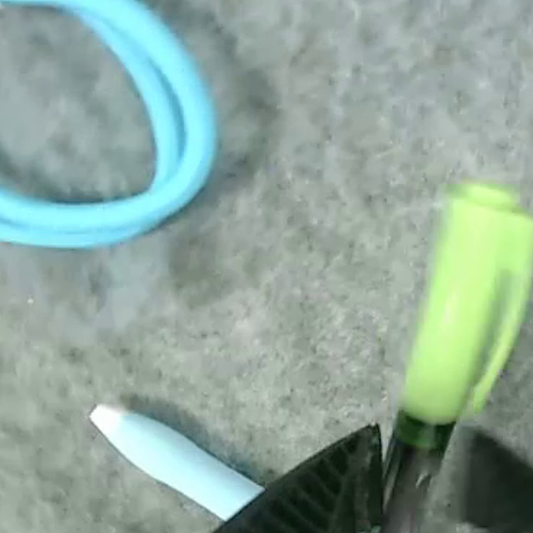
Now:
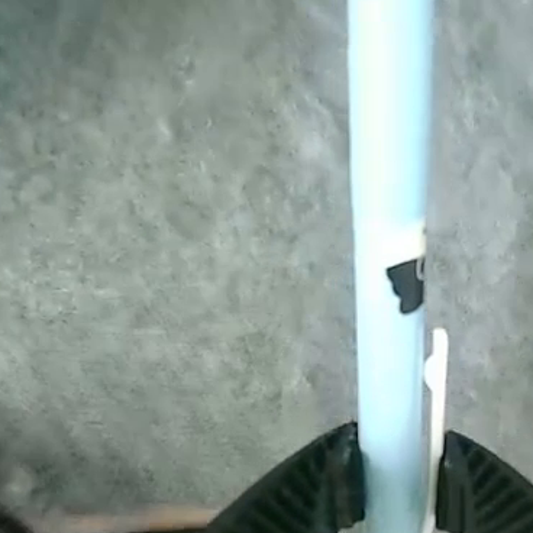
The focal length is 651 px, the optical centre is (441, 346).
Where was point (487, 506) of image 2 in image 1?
on the gripper
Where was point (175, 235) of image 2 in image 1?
out of view
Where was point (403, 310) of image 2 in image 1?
moved
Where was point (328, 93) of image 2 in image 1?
out of view
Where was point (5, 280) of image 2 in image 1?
out of view
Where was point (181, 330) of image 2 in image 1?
out of view
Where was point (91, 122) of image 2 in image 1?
out of view
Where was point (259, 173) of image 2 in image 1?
out of view
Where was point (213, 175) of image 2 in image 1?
out of view
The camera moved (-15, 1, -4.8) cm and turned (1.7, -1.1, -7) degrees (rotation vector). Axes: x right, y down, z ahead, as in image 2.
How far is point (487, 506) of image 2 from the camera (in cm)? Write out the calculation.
In image 1: it moves with the camera, so can't triangulate
Estimated depth ≈ 10.7 cm
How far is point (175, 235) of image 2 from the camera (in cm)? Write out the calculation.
In image 1: out of view, so can't triangulate
Estimated depth ≈ 18.1 cm
